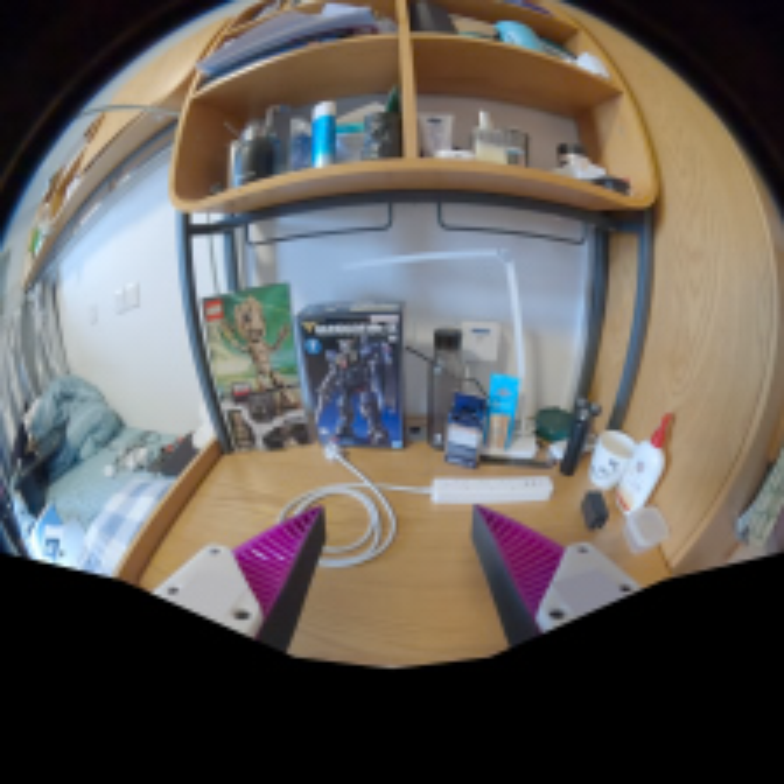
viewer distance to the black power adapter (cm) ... 41
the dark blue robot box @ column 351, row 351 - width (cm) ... 18
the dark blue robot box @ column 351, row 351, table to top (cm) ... 30
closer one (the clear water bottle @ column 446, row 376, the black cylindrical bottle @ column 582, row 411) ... black cylindrical bottle
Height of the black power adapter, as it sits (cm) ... 4
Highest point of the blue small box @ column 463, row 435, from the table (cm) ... 14
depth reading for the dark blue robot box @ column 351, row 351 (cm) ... 55
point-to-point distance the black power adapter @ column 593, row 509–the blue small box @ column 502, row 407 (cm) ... 27
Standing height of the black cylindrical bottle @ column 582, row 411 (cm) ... 16
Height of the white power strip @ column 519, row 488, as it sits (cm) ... 3
